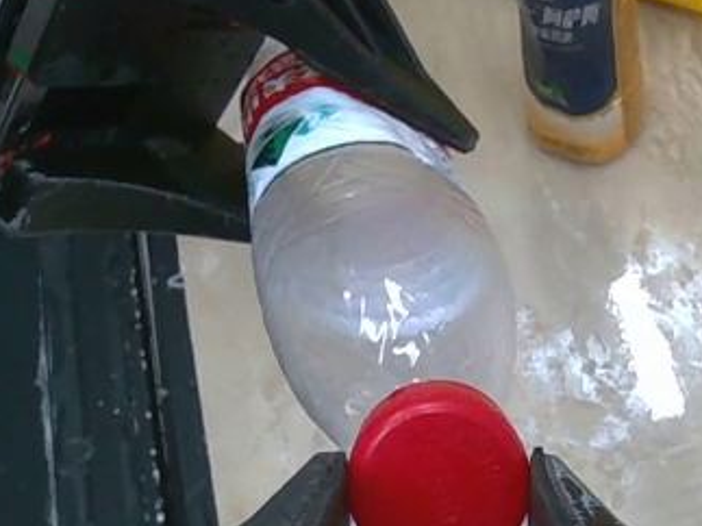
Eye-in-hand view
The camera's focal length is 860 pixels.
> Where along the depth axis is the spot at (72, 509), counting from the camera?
~48.0 cm
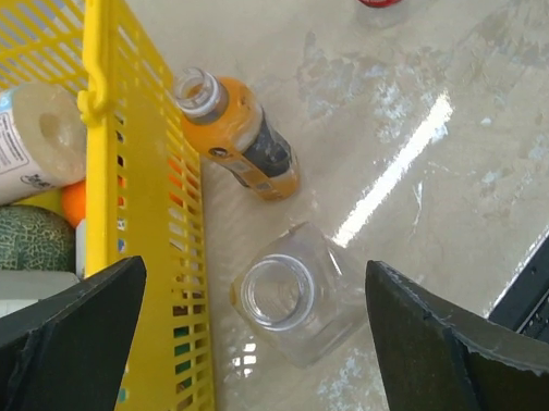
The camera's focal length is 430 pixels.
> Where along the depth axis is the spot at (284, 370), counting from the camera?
~43.0 cm
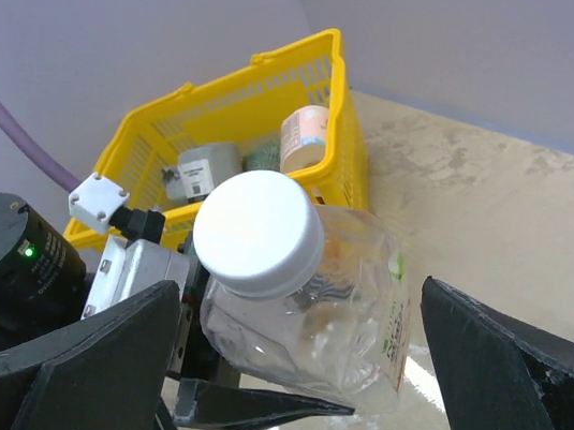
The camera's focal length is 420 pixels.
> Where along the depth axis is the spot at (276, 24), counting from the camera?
~89.7 cm
